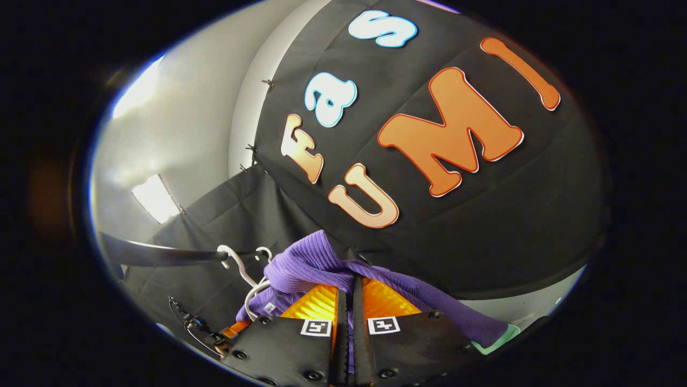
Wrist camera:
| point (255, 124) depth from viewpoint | 39.3 inches |
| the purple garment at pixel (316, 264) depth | 4.6 inches |
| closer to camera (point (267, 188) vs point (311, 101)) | point (311, 101) |
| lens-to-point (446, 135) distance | 16.2 inches |
